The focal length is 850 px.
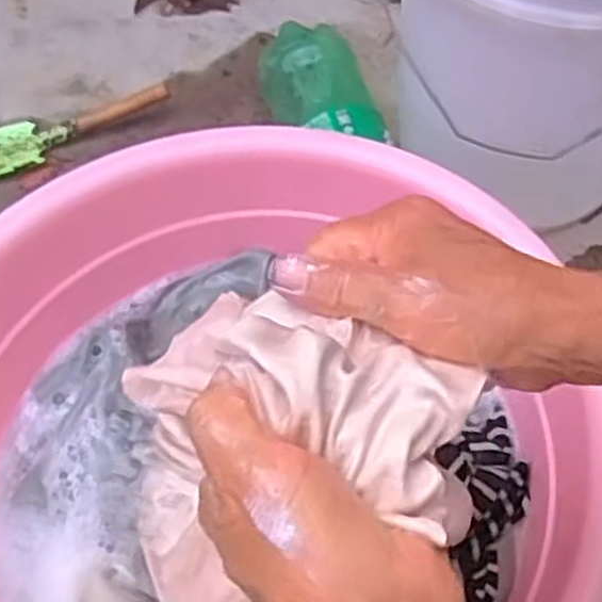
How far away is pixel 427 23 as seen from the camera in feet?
2.133

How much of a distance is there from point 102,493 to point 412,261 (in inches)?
15.96

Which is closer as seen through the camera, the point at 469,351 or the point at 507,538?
the point at 469,351

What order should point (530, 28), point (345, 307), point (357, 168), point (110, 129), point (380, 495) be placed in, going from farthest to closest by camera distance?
point (110, 129) > point (357, 168) > point (530, 28) > point (345, 307) > point (380, 495)

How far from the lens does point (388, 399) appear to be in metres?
0.312

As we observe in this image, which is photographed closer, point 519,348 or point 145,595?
point 519,348

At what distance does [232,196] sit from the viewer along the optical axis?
0.693 m

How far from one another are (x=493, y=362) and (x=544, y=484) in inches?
12.68

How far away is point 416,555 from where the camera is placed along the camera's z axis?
289 millimetres

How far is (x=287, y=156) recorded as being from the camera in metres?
0.667

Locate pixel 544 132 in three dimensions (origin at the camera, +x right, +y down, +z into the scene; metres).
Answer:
(0.207, -0.143, 0.700)

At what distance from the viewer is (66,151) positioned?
0.910m

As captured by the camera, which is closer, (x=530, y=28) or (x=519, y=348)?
(x=519, y=348)

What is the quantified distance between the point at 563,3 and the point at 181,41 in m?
0.543

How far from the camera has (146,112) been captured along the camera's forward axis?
3.021 ft

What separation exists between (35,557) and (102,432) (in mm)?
97

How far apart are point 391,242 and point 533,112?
396 millimetres

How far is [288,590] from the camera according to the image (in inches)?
10.68

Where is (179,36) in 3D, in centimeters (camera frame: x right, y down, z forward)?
(-14.2, -31.1, 100.1)

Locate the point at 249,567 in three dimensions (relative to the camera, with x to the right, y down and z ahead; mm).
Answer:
(-16, 84, 281)

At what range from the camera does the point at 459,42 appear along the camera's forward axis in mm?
637

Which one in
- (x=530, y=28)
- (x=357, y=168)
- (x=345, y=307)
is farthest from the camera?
(x=357, y=168)

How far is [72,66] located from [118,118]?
10.9 centimetres
